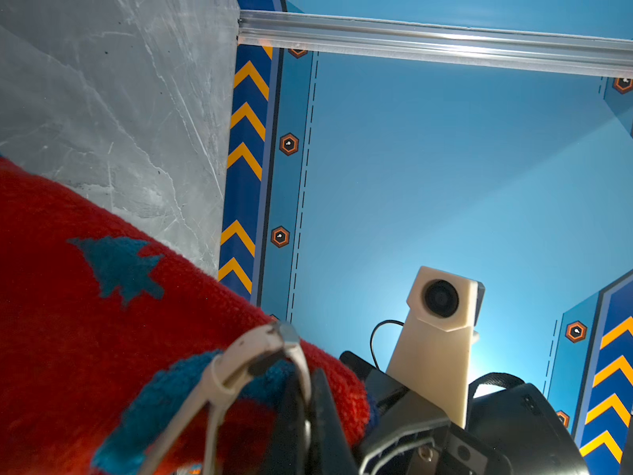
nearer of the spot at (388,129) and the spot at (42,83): The spot at (42,83).
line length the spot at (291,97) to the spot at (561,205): 623 millimeters.
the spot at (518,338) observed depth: 611 millimeters.
